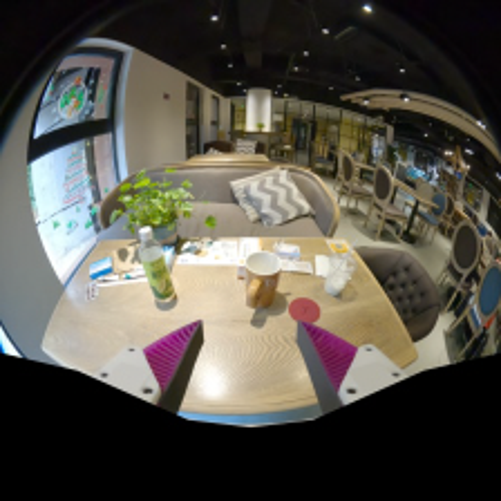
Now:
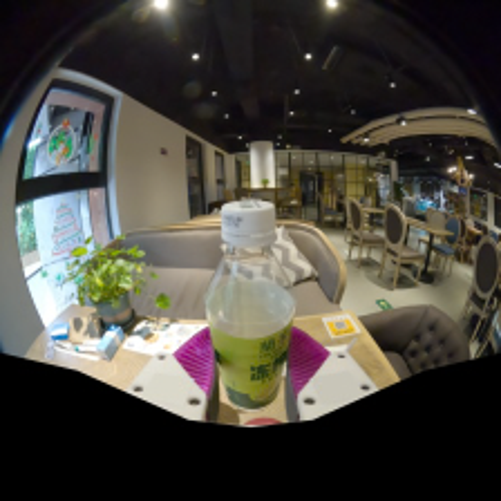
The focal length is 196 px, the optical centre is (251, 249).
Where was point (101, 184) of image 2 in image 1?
[109, 130]
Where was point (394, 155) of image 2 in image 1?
[392, 121]
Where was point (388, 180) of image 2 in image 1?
[382, 141]
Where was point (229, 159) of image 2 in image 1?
[224, 103]
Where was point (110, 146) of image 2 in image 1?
[119, 95]
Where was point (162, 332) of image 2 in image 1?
[208, 247]
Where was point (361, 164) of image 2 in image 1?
[357, 122]
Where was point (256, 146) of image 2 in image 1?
[254, 93]
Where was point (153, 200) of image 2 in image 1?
[155, 141]
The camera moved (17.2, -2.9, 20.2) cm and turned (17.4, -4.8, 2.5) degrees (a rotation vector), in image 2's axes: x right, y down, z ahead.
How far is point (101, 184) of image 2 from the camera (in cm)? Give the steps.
In image 1: (109, 130)
Lens distortion: too large to triangulate
Depth by eye ≈ 139.3 cm
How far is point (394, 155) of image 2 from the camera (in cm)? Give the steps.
In image 1: (392, 121)
Lens distortion: too large to triangulate
Depth by eye ≈ 452.6 cm
